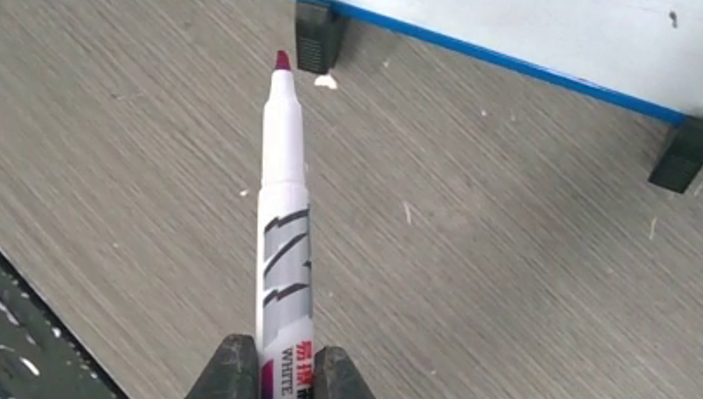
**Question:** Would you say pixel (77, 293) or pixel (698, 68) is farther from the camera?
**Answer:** pixel (77, 293)

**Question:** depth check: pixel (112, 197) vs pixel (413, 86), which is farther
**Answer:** pixel (112, 197)

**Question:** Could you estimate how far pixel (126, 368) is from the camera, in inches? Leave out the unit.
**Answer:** 14.9

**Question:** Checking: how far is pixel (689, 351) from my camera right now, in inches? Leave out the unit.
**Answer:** 11.4

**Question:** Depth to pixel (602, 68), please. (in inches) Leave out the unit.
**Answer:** 10.3

